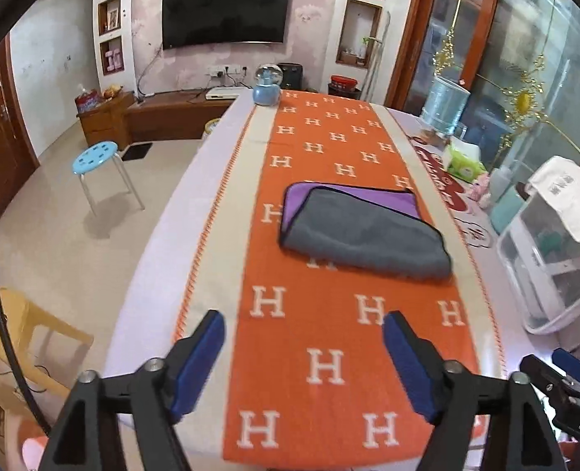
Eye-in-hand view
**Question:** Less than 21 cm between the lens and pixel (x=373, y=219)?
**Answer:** No

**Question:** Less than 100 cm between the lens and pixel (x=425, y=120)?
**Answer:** Yes

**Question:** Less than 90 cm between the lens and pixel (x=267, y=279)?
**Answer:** Yes

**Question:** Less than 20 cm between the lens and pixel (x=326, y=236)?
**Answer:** No

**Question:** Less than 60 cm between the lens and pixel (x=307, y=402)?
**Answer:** Yes

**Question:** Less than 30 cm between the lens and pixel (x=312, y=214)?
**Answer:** No

